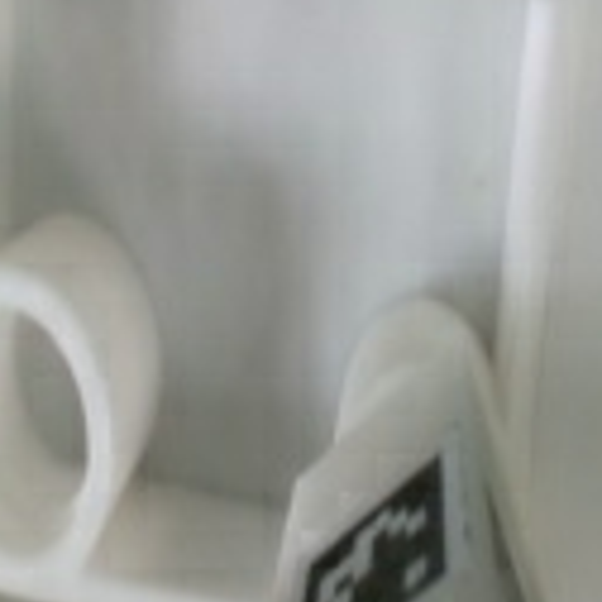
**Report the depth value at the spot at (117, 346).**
Approx. 139 millimetres.

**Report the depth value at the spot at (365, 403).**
Approx. 129 millimetres.

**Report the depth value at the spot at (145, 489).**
Approx. 155 millimetres.

